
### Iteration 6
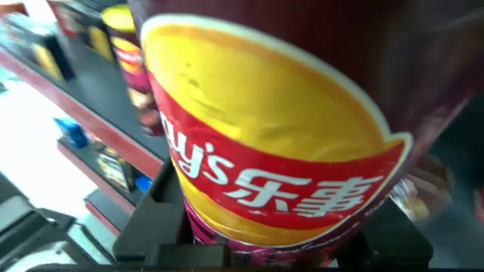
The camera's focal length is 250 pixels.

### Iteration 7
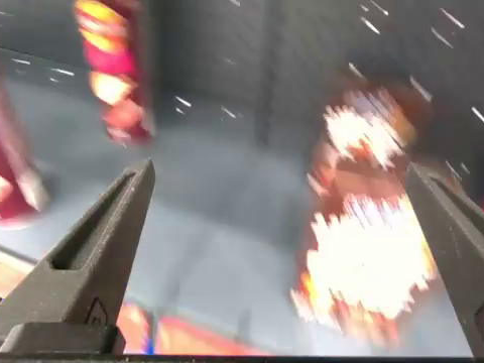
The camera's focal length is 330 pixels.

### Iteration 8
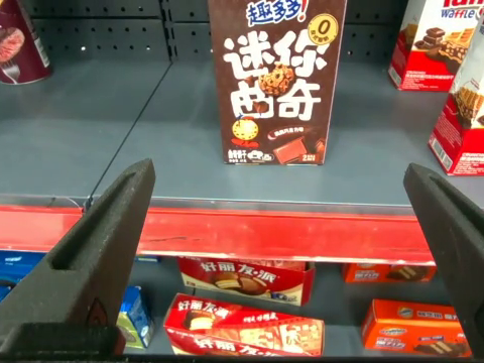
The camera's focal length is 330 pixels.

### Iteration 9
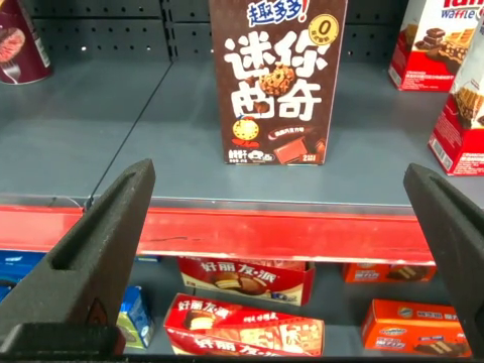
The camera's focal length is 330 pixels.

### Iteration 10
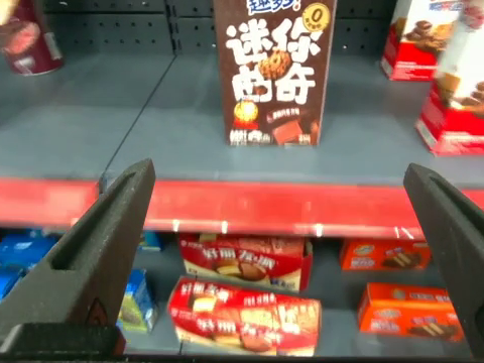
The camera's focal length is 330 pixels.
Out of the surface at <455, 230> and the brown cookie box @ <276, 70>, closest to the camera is the surface at <455, 230>.
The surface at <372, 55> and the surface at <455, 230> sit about 41.9cm from each other.
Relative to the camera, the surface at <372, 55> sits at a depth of 44.1cm.
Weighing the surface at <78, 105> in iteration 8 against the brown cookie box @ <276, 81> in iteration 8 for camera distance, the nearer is the brown cookie box @ <276, 81> in iteration 8.
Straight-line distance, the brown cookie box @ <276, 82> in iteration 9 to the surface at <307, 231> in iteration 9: 10.6cm.
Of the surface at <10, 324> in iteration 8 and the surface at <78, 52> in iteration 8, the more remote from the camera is the surface at <78, 52> in iteration 8.
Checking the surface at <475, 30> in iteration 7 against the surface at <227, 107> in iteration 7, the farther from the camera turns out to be the surface at <227, 107> in iteration 7.
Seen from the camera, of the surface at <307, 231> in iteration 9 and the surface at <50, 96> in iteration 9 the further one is the surface at <50, 96> in iteration 9.
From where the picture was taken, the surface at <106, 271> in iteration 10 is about 8.2cm away.
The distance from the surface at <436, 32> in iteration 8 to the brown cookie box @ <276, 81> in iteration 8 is 20.0cm.
